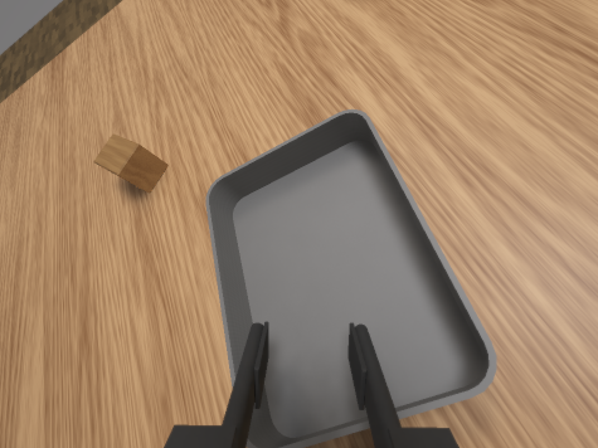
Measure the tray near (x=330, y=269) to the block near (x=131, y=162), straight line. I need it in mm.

160 millimeters

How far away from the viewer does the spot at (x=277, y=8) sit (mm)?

267 millimeters

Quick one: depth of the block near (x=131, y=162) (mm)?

223 millimeters

